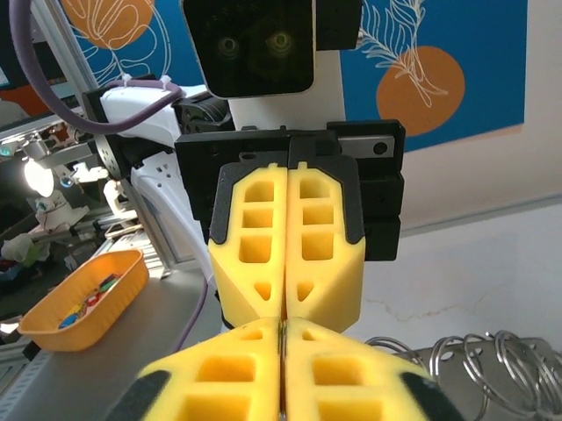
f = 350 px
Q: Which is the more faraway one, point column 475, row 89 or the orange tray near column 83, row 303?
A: orange tray near column 83, row 303
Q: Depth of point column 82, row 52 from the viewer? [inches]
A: 24.5
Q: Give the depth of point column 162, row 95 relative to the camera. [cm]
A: 33.8
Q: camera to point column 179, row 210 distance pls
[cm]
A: 44.0
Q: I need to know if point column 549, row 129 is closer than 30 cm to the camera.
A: no
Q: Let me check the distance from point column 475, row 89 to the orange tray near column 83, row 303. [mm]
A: 899
